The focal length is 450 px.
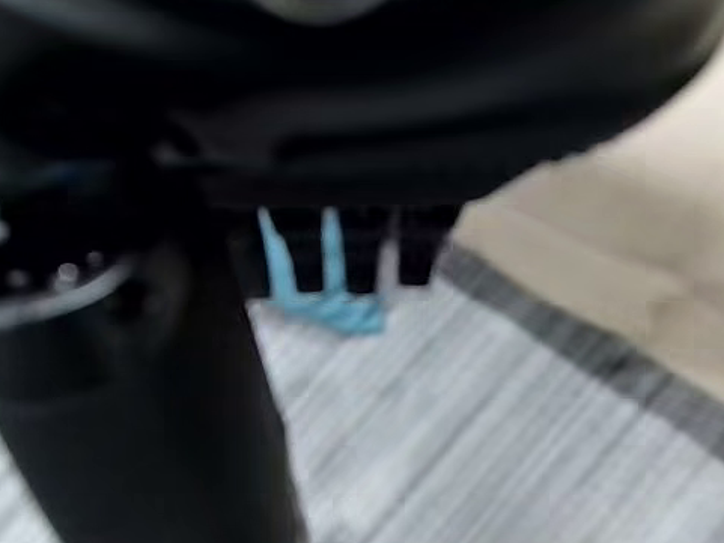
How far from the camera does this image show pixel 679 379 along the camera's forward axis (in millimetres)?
534

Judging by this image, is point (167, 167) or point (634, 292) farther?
point (634, 292)

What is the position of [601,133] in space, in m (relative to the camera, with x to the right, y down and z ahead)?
(0.033, -0.019, 0.064)

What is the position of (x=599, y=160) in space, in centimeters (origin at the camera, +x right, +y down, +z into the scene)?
(14.8, -6.9, 28.9)

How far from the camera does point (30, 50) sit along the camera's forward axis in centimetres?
4.7

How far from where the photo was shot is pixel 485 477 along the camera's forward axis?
56.0 centimetres

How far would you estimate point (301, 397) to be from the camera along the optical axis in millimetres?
698

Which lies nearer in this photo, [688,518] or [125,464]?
[125,464]

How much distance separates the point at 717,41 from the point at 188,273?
0.255 feet

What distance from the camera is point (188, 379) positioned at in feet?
0.220

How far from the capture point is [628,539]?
487mm

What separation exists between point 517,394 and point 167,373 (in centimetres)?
59.2

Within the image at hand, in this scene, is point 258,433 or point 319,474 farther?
point 319,474

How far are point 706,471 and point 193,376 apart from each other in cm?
61.4

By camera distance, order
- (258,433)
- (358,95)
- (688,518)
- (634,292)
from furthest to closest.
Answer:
1. (688,518)
2. (634,292)
3. (258,433)
4. (358,95)

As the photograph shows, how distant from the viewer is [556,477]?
53.4cm

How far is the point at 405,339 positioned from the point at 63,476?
24.60 inches

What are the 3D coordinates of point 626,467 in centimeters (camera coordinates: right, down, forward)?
(30.2, 22.4, 51.5)

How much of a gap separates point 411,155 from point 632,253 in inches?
12.53

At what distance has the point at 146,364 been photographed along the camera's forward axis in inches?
2.43

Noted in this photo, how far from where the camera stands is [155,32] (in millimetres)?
45

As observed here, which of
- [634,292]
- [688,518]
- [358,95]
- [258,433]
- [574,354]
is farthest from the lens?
[574,354]

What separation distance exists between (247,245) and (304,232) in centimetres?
1.6
